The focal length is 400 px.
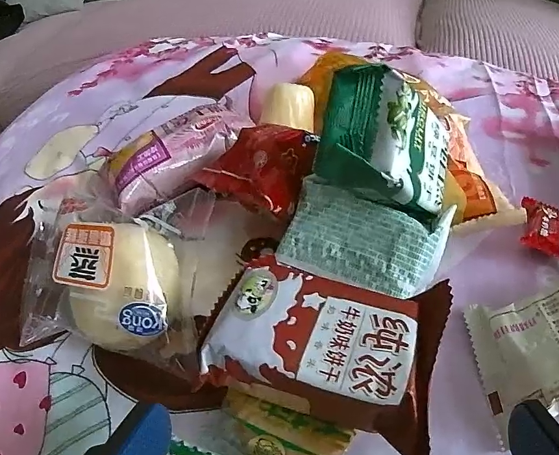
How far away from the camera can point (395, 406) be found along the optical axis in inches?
3.88

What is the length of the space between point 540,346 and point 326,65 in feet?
0.689

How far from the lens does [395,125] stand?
0.127 metres

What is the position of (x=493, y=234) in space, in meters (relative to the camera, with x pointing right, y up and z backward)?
(0.113, -0.001, -0.192)

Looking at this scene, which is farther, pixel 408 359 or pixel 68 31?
pixel 68 31

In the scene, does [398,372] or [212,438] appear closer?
[398,372]

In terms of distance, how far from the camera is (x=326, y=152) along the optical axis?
13.1cm

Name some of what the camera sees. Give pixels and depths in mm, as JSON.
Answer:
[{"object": "small red candy", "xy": [541, 227], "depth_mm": 173}, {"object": "green packet", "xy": [392, 134], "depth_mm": 126}, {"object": "wrapped bun", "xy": [113, 284], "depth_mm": 150}, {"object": "green-edged cracker packet", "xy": [275, 446], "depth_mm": 113}, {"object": "red-and-white milk biscuit packet", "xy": [334, 355], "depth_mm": 111}]

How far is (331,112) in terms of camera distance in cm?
13.4

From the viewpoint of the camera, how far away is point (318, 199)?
167mm

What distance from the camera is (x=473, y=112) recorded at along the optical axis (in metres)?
0.276

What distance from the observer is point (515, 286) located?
0.549 feet

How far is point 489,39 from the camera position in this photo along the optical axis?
0.427 metres

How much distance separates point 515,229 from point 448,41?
36.6 centimetres

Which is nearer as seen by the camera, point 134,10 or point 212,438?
point 212,438

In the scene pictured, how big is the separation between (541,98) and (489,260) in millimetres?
228

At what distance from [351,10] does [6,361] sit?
579 millimetres

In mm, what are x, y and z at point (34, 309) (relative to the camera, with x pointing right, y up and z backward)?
(-120, -34, -165)
